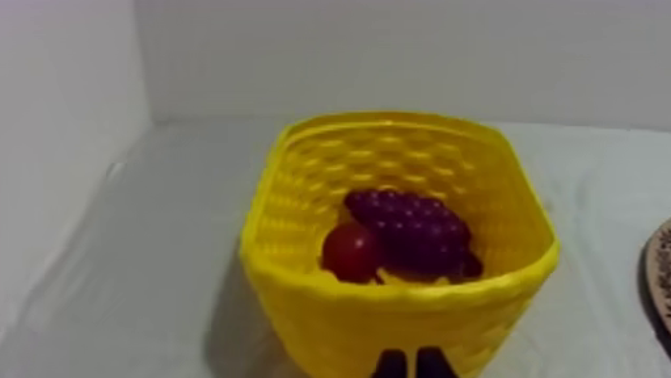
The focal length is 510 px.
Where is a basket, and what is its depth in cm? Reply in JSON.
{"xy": [440, 156], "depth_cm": 43.4}
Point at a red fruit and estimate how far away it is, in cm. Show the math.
Position in the image: (351, 252)
Edges: (322, 249), (381, 255)
Size in pixels = sqrt((381 - 322)**2 + (255 - 249)**2) = 59 px
Actual size ~ 4.6 cm
Distance = focal length * actual size / size in pixels = 510 * 4.6 / 59 = 39.8 cm
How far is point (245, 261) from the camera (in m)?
0.277
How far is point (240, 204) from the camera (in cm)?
50.9
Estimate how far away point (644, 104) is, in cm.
65.5
